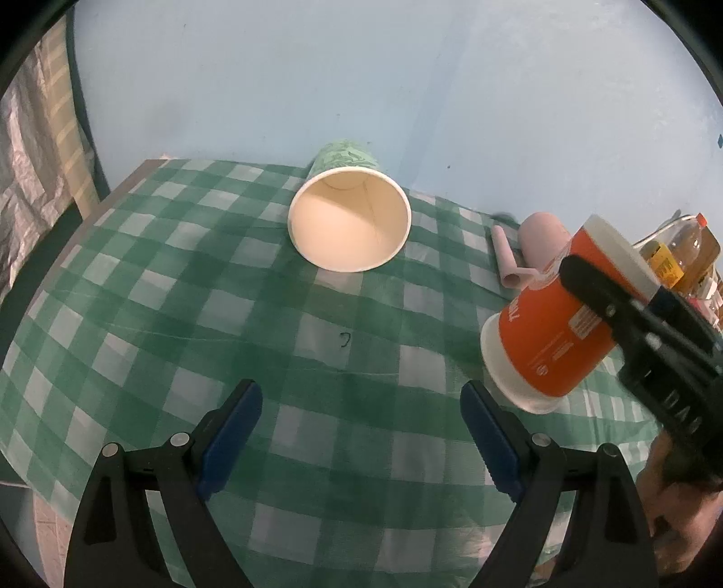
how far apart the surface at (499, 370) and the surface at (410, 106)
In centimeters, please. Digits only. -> 27.4
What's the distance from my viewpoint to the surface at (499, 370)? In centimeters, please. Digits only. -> 15.0
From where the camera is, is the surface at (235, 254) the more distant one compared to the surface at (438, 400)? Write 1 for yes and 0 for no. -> 1
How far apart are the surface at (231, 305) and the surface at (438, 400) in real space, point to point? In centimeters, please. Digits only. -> 15.4
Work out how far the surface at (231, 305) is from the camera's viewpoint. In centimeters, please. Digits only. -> 17.6
